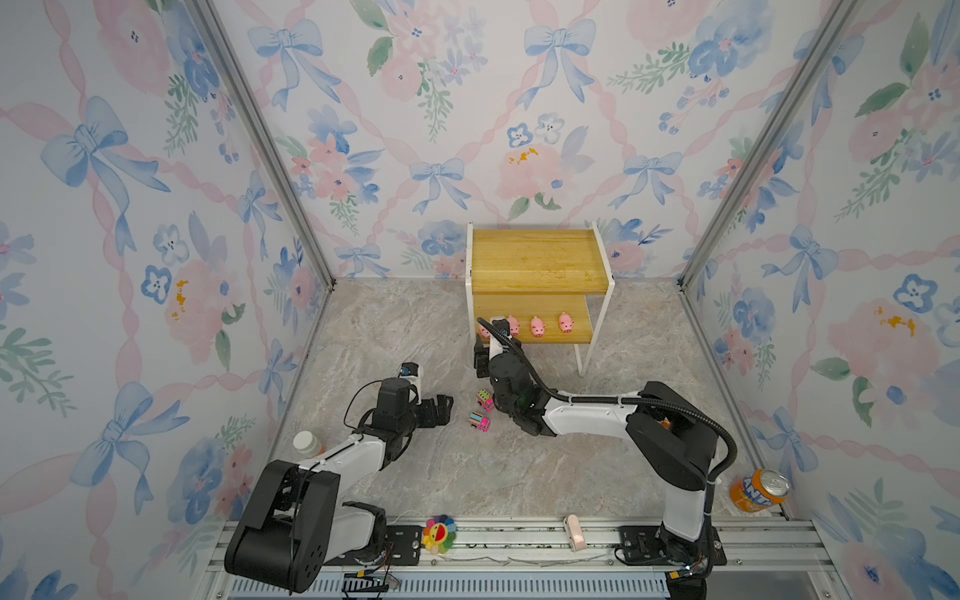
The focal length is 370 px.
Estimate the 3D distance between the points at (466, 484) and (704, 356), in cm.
75.2
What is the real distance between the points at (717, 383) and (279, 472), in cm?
103.9
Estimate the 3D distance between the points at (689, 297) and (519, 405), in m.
0.86
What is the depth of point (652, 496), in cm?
81.8
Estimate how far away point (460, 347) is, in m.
1.06
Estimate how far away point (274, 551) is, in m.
0.42
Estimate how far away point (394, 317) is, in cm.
113.3
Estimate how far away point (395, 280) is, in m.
1.24
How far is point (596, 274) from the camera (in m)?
0.79
